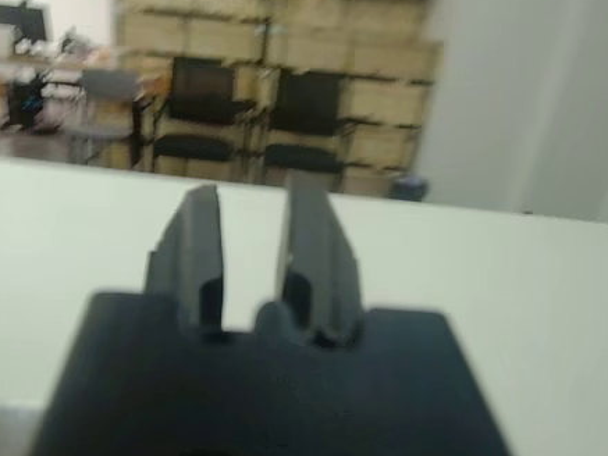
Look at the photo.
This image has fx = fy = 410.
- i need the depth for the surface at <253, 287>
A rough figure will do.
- 0.36 m
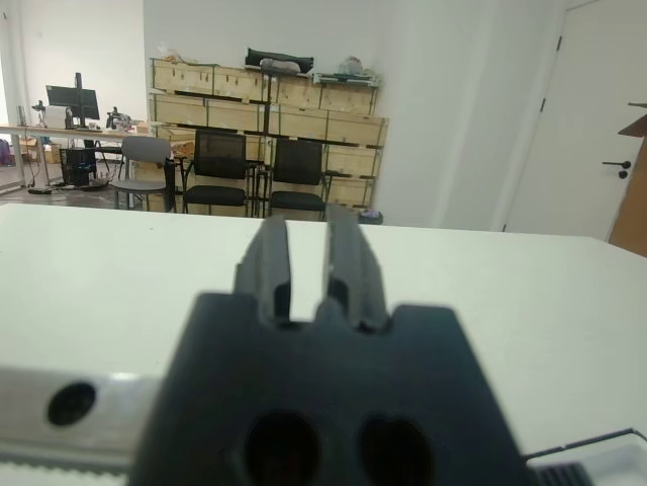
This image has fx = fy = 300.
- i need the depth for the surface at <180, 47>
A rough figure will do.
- 2.59 m
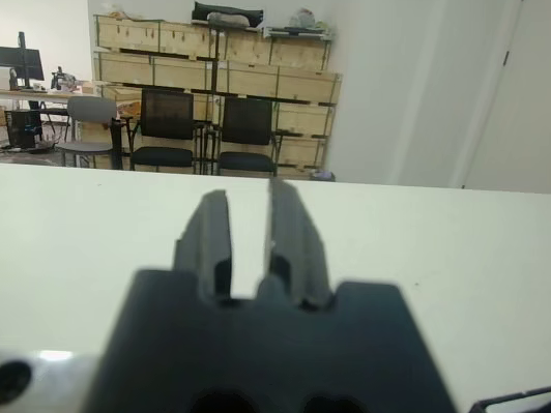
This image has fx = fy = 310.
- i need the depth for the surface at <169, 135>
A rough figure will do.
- 2.52 m
